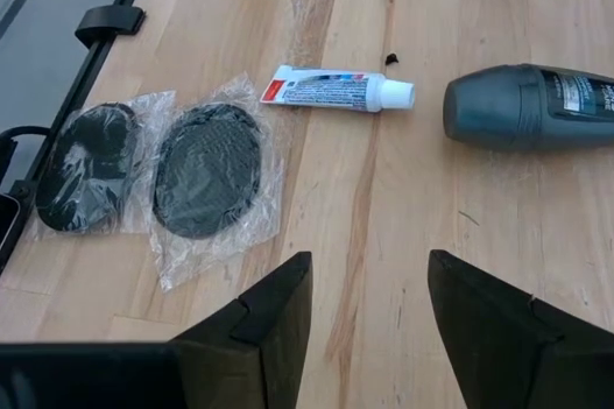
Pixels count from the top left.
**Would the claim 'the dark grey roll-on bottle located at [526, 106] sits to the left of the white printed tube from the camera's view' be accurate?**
no

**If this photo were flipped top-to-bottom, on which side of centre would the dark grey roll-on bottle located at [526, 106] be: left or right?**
right

